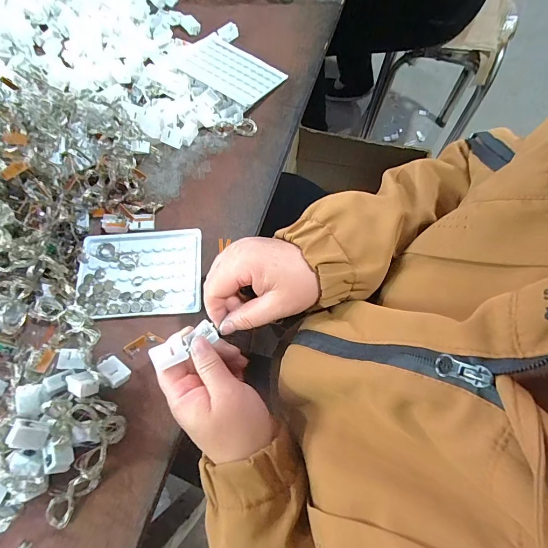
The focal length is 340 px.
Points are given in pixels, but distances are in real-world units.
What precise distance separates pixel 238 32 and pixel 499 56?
2.594ft

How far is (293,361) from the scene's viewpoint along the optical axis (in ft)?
0.854

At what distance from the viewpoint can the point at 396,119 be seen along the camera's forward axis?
55.24 inches

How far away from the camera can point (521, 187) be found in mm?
200

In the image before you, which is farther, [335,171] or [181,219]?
[335,171]

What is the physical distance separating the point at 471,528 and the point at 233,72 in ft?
1.664

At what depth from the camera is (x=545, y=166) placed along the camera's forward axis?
189mm

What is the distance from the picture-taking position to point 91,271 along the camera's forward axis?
0.366m

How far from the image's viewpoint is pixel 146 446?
31.4cm

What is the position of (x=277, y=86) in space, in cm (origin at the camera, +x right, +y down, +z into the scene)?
(0.5, -25.3, 45.8)

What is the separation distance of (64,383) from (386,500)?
28.8 cm

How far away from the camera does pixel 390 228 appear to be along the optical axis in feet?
0.917

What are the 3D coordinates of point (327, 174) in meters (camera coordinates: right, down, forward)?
(0.179, -0.334, 1.133)

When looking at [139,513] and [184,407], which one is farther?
[139,513]

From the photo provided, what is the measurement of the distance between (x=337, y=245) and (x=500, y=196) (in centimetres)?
11.2

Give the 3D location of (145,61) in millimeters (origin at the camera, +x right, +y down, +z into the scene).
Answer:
(-182, -301, 480)

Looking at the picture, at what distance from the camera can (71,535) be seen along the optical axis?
0.290 metres

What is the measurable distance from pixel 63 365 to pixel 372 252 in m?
0.308

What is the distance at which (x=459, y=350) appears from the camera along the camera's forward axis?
168 millimetres

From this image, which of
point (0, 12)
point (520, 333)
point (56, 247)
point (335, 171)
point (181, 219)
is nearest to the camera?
point (520, 333)

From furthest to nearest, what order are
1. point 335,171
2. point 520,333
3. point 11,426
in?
point 335,171 > point 11,426 > point 520,333

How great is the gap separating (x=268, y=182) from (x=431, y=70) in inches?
53.11

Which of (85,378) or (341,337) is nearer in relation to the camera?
(341,337)
